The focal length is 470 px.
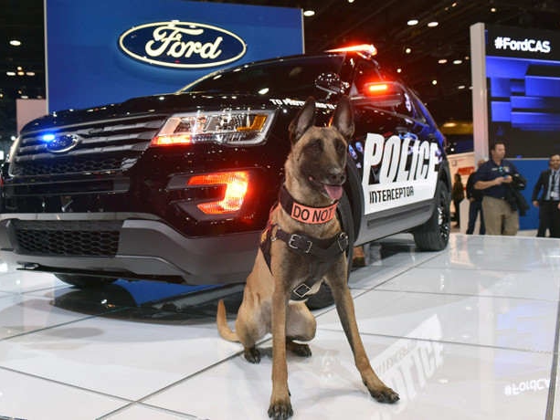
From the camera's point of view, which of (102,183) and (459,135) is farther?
(459,135)

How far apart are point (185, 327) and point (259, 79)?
1951 mm

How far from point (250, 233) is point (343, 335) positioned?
68 centimetres

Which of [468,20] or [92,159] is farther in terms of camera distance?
[468,20]

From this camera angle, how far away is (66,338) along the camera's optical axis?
8.00 feet

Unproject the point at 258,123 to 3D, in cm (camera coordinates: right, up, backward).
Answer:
(-11, 45, -244)

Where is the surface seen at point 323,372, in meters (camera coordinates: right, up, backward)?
(0.18, -0.65, -1.90)

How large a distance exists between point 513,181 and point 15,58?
1040cm

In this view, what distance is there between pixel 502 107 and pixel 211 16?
6.10 metres

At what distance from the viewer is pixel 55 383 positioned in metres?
1.83

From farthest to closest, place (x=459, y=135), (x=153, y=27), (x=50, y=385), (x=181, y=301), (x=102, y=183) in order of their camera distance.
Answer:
(x=459, y=135), (x=153, y=27), (x=181, y=301), (x=102, y=183), (x=50, y=385)

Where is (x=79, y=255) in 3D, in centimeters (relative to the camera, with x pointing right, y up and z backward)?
(-109, -25, -255)

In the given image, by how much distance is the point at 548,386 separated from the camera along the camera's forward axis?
1.69 metres

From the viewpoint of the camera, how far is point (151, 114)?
2436 millimetres

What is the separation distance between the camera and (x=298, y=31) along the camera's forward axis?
6936mm

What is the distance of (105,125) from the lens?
2.54 meters

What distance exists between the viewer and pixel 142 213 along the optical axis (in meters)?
2.33

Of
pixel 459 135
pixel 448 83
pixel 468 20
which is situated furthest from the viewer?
pixel 459 135

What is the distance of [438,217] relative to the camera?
4980mm

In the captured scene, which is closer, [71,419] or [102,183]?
[71,419]

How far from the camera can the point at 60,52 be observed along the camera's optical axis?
5848mm

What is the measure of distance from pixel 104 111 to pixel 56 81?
12.7 ft

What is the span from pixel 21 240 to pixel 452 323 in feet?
8.24
